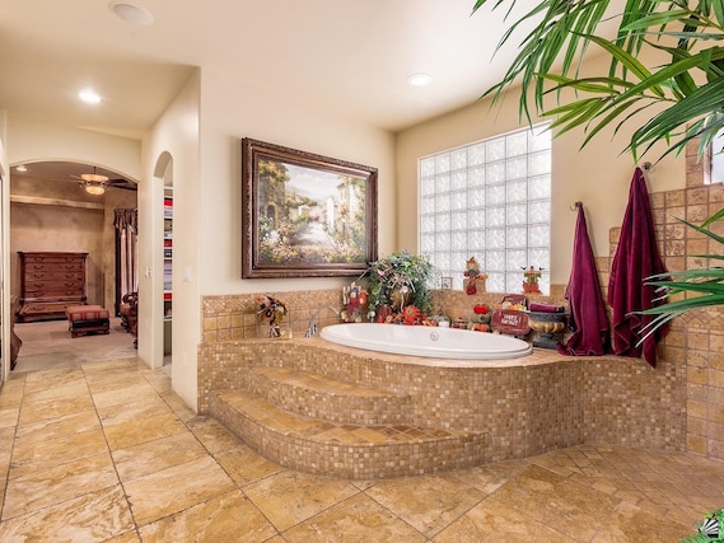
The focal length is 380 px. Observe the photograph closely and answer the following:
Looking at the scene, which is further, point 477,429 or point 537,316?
point 537,316

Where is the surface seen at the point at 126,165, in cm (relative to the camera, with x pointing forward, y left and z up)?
(452, 276, 124)

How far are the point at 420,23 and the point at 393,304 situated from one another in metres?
2.38

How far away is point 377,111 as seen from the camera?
3699 mm

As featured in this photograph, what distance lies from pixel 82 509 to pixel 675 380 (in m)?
3.37

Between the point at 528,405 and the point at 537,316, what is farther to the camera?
the point at 537,316

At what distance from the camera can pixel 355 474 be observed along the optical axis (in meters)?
2.08

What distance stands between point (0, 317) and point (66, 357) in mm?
1530

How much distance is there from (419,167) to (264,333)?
2.37m

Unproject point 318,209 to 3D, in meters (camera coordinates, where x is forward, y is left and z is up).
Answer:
(3.59, 0.41, 0.59)

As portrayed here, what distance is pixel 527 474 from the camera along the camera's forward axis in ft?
6.83

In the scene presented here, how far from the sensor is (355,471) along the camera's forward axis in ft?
6.82

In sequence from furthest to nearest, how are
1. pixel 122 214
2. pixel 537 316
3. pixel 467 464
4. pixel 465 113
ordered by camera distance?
pixel 122 214, pixel 465 113, pixel 537 316, pixel 467 464

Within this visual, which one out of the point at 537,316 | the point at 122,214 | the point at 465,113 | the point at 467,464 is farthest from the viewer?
the point at 122,214

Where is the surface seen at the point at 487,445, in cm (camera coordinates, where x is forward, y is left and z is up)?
(222, -74, -103)

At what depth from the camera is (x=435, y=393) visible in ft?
7.56

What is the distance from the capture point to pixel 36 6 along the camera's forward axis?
2.26 m

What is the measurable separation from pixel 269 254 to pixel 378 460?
189cm

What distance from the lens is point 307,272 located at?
350 cm

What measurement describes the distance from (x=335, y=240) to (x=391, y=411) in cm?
186

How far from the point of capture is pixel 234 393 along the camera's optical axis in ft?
9.56

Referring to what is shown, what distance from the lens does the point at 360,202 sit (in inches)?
154
